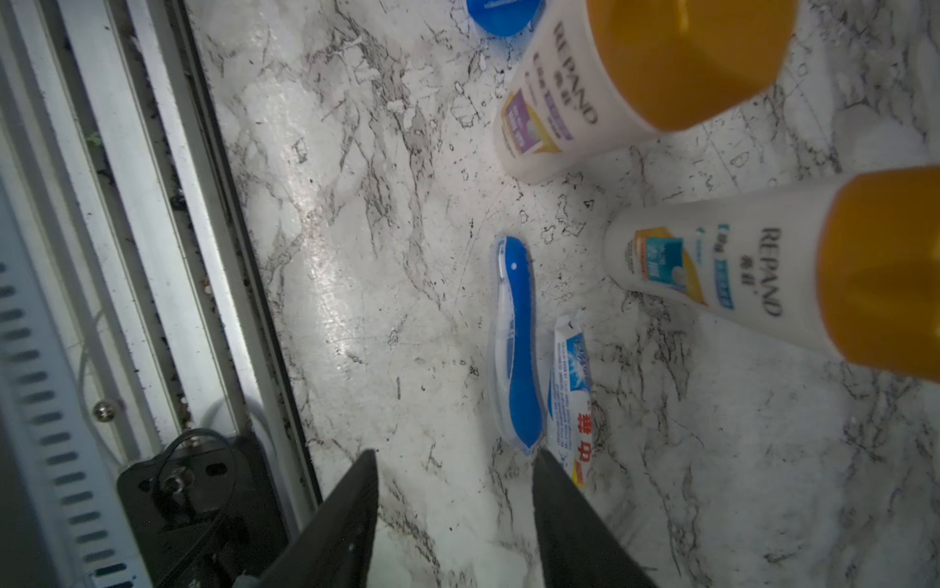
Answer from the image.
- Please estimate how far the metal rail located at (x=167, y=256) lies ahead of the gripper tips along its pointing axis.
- Moving straight along its axis, the tool tip reaches the level of the metal rail located at (x=167, y=256) after 8.8 centimeters.
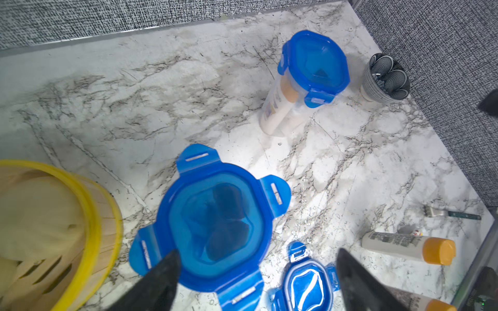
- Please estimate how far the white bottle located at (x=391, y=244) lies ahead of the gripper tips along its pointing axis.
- Moving straight along its axis, the tool tip reaches the level of the white bottle located at (x=391, y=244) after 12.3 centimeters.
